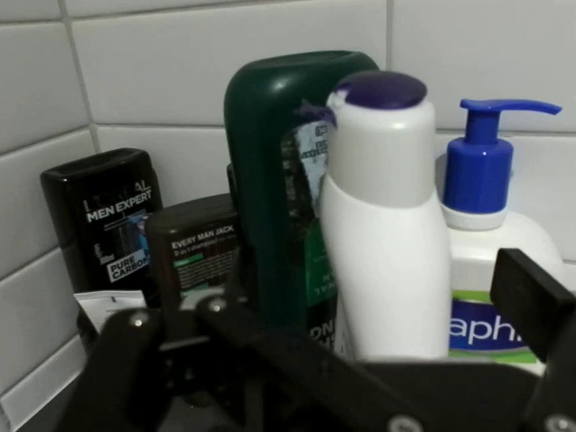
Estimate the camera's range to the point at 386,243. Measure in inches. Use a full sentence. Relative to the camera, the point at 386,243 sits at a depth of 4.8 inches.
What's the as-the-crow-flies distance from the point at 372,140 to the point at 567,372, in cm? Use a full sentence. The actual distance between the point at 372,140 and the point at 567,372 is close to 6.9 centimetres.
